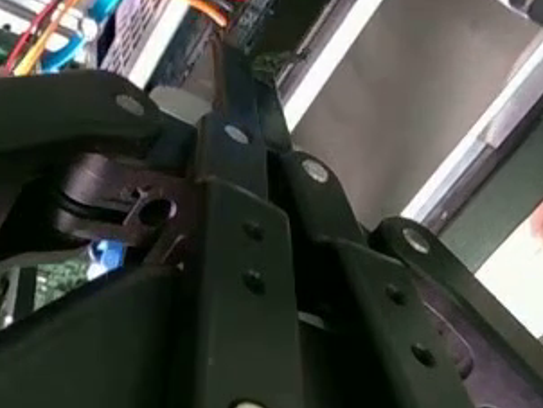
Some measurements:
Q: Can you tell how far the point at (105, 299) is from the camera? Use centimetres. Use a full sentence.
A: The point at (105, 299) has a depth from the camera of 8.0 centimetres.
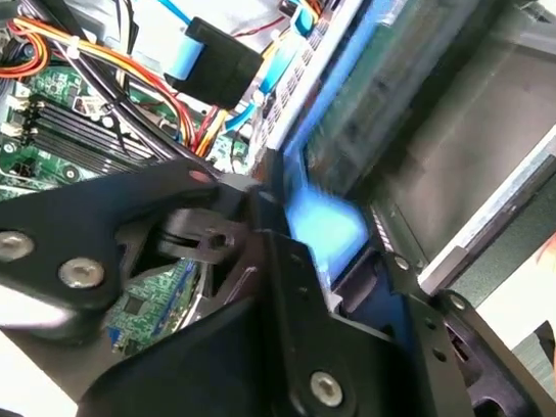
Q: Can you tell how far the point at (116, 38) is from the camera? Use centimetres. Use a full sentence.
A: The point at (116, 38) has a depth from the camera of 27.0 centimetres.
